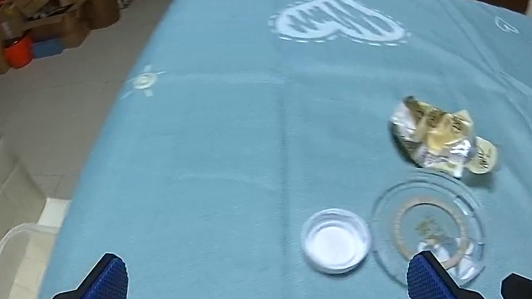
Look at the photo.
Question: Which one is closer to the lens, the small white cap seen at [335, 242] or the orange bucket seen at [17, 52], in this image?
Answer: The small white cap

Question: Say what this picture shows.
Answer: It shows a blue cloth-covered table with a small white lid, a clear round dish or lid and a crumpled wrapper on it, with gripper tips visible at the bottom.

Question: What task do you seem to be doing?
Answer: Possibly picking up or tidying small tabletop items

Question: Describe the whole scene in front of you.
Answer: A table covered with a light blue cloth with white heart designs holds a white bottle-cap-like item, a clear round dish or lid, and a crumpled gold and white wrapper. Dark blue and black tips poke in along the bottom edge. Beyond the table there is a tiled floor with cardboard boxes in the background.

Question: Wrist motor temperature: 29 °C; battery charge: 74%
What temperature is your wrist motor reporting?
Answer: My wrist motor is reporting 29 °C.

